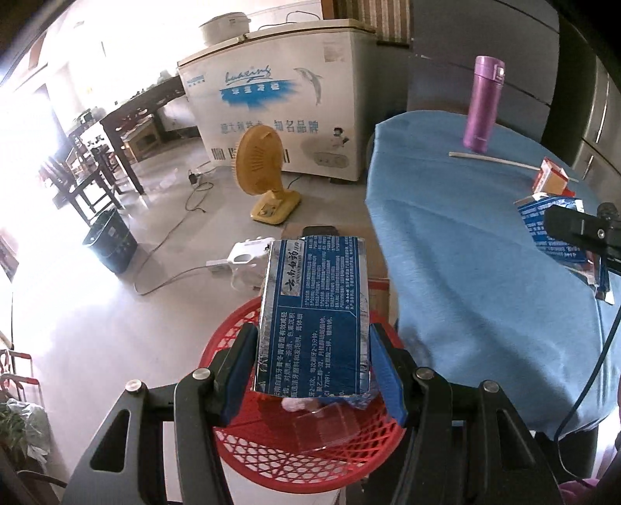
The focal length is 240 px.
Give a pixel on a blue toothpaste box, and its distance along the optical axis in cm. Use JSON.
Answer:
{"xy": [313, 315], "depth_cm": 11.5}

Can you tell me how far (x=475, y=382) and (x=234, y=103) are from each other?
1453mm

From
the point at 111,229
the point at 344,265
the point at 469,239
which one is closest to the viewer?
the point at 344,265

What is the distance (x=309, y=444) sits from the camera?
0.817ft

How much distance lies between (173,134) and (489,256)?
10.474 feet

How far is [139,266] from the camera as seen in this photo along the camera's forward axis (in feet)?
3.696

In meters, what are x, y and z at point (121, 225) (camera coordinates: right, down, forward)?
(-1.084, -0.237, 1.042)

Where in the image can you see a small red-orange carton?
(551, 177)

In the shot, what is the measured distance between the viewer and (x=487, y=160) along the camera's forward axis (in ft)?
1.183

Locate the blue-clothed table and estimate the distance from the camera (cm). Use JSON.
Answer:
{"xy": [466, 253], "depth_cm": 23.8}

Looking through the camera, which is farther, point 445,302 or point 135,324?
point 135,324

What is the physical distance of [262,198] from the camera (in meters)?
1.210

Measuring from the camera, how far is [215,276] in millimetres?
1028

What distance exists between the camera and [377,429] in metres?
0.209

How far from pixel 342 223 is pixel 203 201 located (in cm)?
90.0

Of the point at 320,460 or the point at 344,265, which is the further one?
the point at 320,460

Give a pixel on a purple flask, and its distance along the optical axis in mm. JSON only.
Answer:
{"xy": [483, 105], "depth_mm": 293}

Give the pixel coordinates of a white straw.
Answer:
[505, 161]

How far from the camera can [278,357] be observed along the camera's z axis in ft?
0.348

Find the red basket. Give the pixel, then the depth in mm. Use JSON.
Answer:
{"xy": [272, 458], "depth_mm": 217}

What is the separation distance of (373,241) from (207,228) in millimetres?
1014

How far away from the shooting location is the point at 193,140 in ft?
6.870

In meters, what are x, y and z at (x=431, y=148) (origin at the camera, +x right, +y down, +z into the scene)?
(0.239, -0.232, 0.383)
